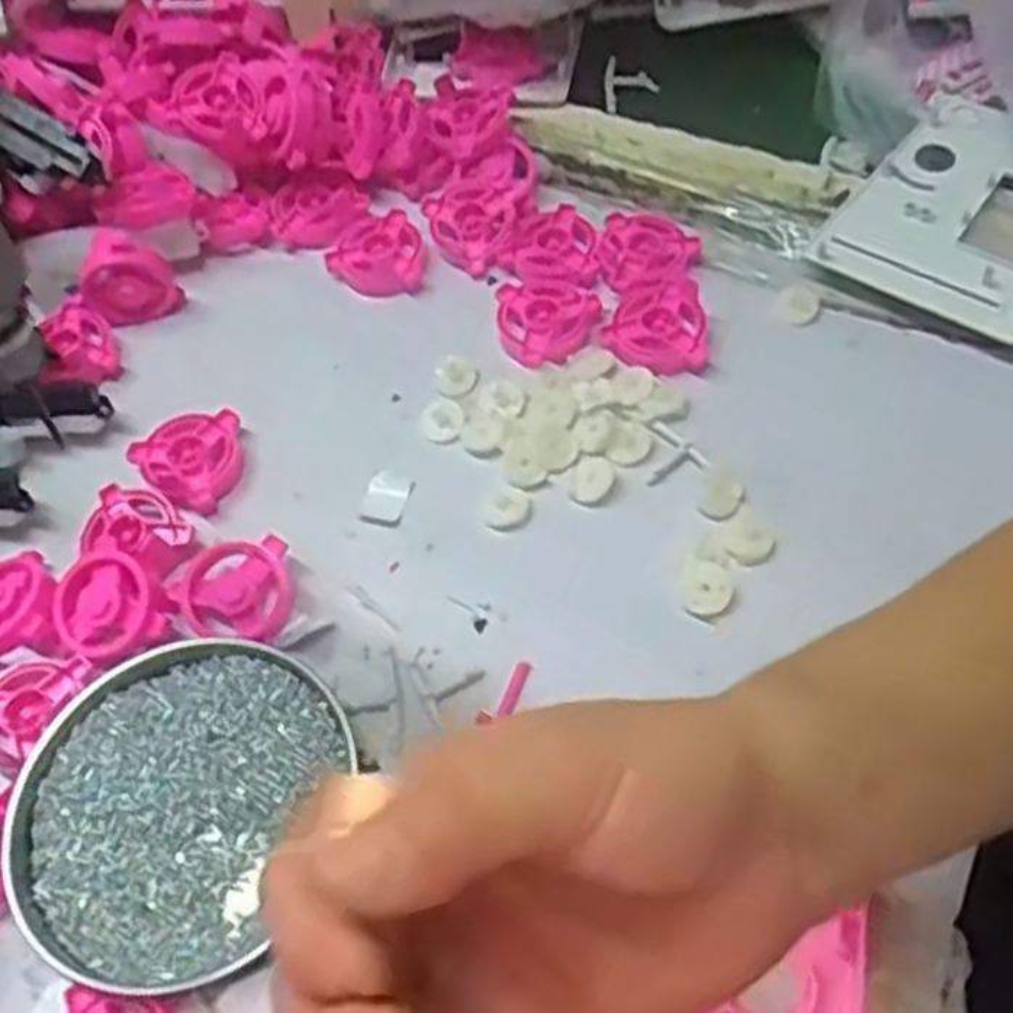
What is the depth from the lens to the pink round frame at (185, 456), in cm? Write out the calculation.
Edges: (126, 457), (244, 457)
Actual size parallel to the image plane ≈ 5.8 cm
Size in the image = 244 - 126 = 118 px
Focal length ≈ 1040 px
Distance = focal length × actual size / size in the image = 1040 × 5.8 / 118 = 51.1 cm
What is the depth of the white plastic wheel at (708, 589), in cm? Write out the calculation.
Edges: (706, 559), (706, 620)
Actual size parallel to the image plane ≈ 2.7 cm
Size in the image = 620 - 559 = 61 px
Distance = focal length × actual size / size in the image = 1040 × 2.7 / 61 = 46.0 cm
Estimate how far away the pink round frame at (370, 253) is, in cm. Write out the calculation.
Edges: (324, 254), (427, 254)
Actual size parallel to the image plane ≈ 5.7 cm
Size in the image = 427 - 324 = 103 px
Distance = focal length × actual size / size in the image = 1040 × 5.7 / 103 = 57.6 cm
